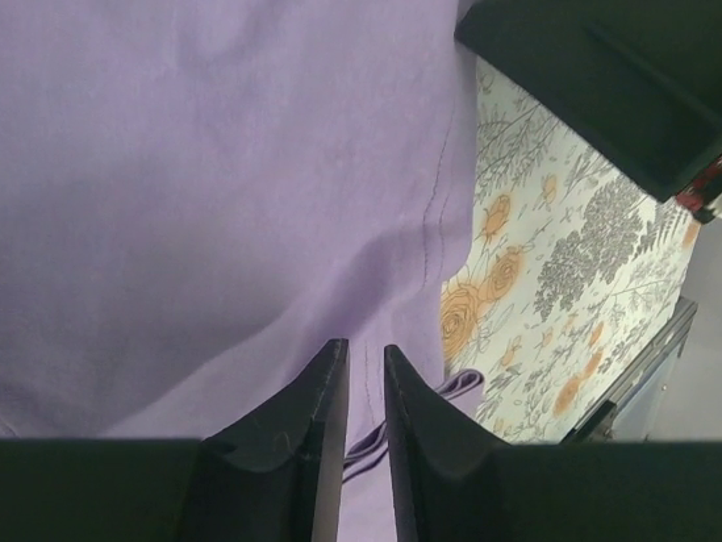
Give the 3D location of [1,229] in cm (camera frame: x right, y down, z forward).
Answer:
(-7.1, -0.8, 10.2)

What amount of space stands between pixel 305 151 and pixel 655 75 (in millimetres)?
99

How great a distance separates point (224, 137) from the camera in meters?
0.126

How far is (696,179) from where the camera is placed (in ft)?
0.482

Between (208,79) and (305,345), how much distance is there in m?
0.089

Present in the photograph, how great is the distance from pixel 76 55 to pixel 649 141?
148 mm

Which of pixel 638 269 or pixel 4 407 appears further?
pixel 638 269

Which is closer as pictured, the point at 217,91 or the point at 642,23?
the point at 217,91

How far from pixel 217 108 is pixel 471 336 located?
18.6cm

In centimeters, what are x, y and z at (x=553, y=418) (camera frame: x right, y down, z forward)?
(15.7, 12.1, 41.4)

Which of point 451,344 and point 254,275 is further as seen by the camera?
point 451,344

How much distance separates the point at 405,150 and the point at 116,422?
0.388 ft

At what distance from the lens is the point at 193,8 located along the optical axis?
0.112m

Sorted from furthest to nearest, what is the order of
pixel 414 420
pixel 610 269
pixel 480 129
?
pixel 610 269 → pixel 480 129 → pixel 414 420

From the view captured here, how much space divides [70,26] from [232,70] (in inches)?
1.32

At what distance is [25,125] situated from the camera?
99mm

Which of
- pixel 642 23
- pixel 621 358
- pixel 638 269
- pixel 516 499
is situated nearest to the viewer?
pixel 516 499

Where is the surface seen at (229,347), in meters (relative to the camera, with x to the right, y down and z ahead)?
(-0.039, 0.023, 0.152)

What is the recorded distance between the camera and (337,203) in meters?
0.161

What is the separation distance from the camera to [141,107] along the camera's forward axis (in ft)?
0.366

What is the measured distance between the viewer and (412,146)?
17.2 centimetres

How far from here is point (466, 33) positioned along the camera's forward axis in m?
0.161

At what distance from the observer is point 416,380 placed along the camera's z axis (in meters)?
0.109
